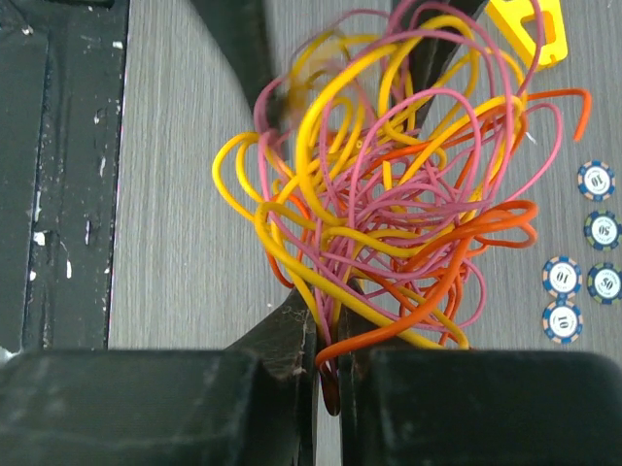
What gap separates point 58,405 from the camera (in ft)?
0.108

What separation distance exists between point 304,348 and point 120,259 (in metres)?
0.315

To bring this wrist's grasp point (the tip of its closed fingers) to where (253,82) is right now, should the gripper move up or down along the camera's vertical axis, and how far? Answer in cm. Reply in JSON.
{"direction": "up", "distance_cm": 5.9}

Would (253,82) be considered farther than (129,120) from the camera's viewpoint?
No

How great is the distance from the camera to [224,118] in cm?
37.6

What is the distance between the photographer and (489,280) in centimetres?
37.5

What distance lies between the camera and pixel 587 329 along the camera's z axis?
1.235 feet

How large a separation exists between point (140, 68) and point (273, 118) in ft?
0.985

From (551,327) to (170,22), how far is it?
0.444m

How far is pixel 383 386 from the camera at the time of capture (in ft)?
0.116

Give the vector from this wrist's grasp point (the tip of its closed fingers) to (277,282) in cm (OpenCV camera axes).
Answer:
(-3.5, 2.5, 21.3)

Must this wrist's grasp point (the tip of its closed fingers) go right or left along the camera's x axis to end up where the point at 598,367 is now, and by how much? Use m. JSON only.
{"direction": "right", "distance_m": 0.017}

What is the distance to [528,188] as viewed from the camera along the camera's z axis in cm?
38.8

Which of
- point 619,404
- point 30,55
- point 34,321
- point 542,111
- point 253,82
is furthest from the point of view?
point 542,111

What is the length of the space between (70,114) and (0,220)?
0.103m

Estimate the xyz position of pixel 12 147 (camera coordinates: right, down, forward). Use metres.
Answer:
(-0.243, -0.070, 0.357)

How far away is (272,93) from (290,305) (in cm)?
6.1

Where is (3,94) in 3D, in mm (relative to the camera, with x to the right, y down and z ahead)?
(-254, -114, 361)

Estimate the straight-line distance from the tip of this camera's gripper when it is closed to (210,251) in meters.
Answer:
0.231

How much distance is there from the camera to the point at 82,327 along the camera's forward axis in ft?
1.137

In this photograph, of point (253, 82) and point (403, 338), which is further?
point (253, 82)

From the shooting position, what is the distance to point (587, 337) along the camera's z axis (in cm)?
37.5

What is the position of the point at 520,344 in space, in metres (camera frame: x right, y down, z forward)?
(0.191, 0.102, 0.370)

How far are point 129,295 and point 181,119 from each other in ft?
0.510

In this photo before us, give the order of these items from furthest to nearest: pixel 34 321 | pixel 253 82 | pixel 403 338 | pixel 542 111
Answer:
pixel 542 111 > pixel 34 321 > pixel 253 82 > pixel 403 338

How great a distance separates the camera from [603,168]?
394mm
